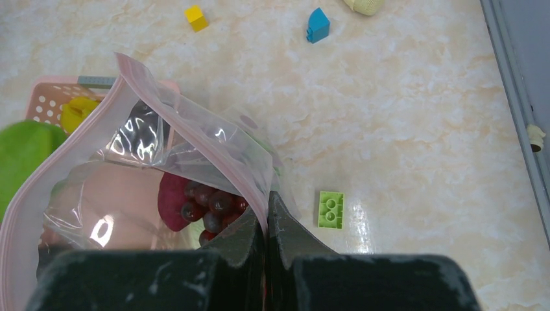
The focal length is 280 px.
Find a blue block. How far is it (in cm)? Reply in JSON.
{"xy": [320, 23], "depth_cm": 40.8}
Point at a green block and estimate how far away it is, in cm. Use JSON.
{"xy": [331, 199], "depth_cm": 36.8}
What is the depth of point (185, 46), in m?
0.457
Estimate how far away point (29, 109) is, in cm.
36.3
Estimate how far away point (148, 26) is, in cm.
47.1
